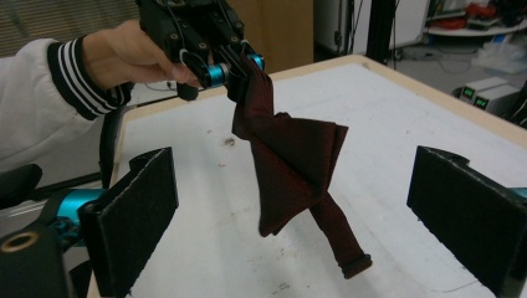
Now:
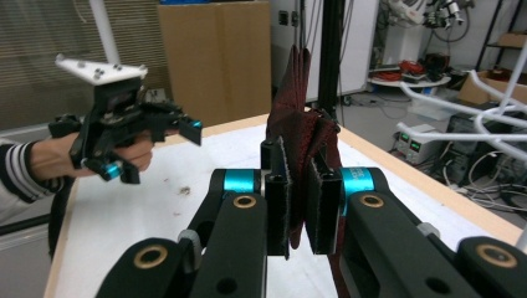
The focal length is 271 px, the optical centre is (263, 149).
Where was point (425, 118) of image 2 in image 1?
[494, 72]
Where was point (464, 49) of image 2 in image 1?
out of view
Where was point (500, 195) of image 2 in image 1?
out of view
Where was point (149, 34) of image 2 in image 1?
out of view
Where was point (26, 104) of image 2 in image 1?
hidden
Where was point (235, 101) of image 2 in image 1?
[275, 59]
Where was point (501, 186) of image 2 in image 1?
out of view
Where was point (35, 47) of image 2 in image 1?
[80, 12]
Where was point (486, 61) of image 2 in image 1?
out of view
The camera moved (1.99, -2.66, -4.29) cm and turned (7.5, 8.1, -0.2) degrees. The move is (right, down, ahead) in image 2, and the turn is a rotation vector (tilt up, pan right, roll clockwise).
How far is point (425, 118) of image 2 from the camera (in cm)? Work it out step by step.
Match in image 1: (494, 72)
Lens distortion: small
Corrected for the turn = (494, 72) rotated by (-7.5, -8.1, 0.2) degrees = (430, 115)
Disparity in x = 430 - 425 = 5 px, too small to triangulate
Depth by eye ~ 227.2 cm
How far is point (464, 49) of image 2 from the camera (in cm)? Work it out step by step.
Match in image 1: out of view, so can't triangulate
Depth by eye ~ 277.6 cm
